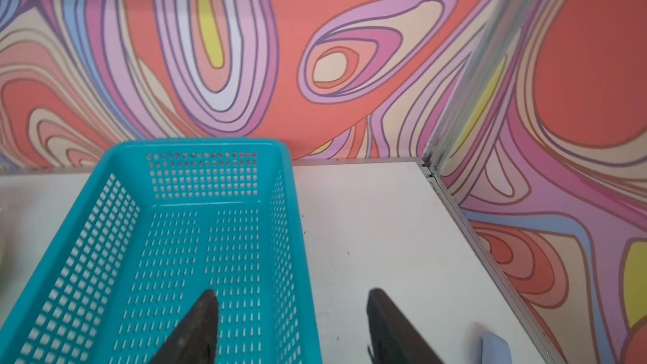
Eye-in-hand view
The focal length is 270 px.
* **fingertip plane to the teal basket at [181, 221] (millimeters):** 275
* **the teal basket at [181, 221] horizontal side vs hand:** left
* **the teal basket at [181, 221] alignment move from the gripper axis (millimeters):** left: 177 and down: 201
